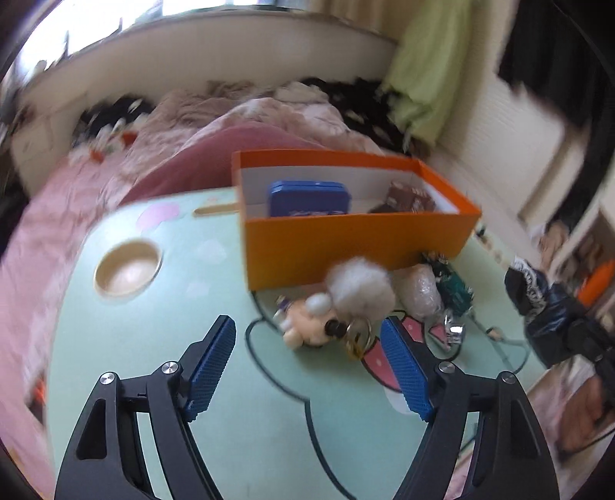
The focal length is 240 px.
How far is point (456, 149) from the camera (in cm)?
81.2
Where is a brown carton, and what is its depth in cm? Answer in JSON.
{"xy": [411, 196], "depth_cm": 25.1}
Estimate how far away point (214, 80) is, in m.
0.895
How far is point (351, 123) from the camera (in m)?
1.051
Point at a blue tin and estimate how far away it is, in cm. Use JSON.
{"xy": [309, 198], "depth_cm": 18.1}
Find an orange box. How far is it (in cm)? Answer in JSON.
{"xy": [346, 239], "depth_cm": 16.1}
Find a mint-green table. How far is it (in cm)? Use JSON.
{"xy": [153, 346], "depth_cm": 13.4}
